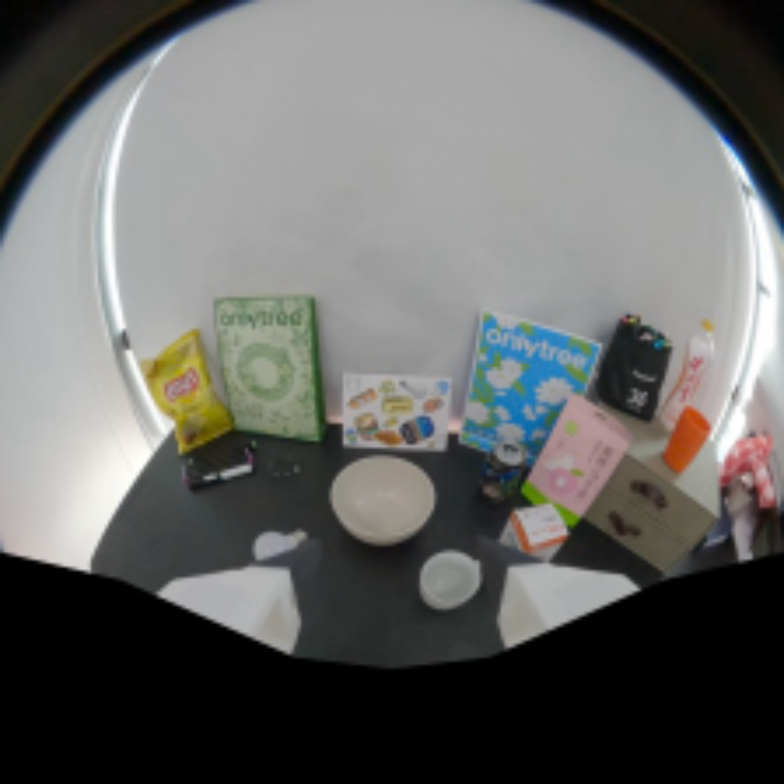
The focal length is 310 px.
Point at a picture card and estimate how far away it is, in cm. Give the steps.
Position in the image: (397, 411)
Edges: (344, 413), (446, 413)
Apparent span = 446 - 344 = 102 px
True span ≈ 19.8 cm
Depth = focal length × true span / apparent span = 310 × 19.8 / 102 = 60.2 cm
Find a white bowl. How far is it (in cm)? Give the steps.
Position in the image: (383, 498)
Edges: (350, 466), (415, 530)
Apparent span = √((415 - 350)² + (530 - 466)²) = 91 px
True span ≈ 14.2 cm
Depth = focal length × true span / apparent span = 310 × 14.2 / 91 = 48.4 cm
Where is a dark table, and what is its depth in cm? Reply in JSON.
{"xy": [166, 526], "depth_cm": 39.2}
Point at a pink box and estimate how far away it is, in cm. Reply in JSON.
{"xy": [579, 456], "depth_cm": 42.0}
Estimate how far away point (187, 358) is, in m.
0.514
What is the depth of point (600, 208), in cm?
35.0
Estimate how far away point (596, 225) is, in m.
0.372
